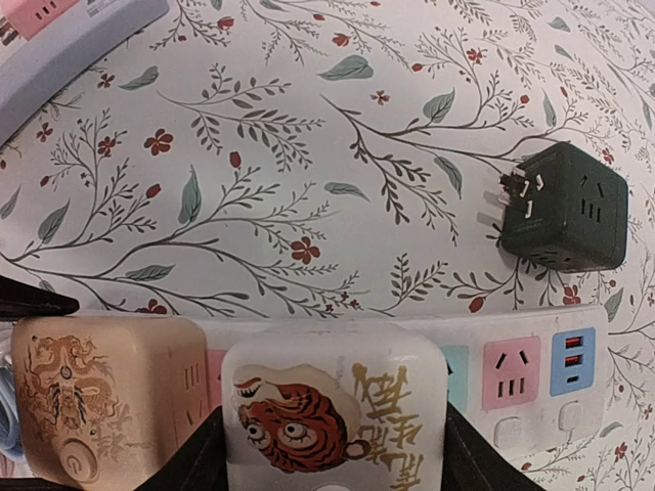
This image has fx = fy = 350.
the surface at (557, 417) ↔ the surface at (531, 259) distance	9 cm
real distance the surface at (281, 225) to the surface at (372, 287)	6 cm
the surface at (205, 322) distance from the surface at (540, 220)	16 cm
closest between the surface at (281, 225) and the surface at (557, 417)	the surface at (557, 417)
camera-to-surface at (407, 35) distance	21 cm
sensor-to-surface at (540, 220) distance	15 cm
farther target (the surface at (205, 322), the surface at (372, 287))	the surface at (372, 287)
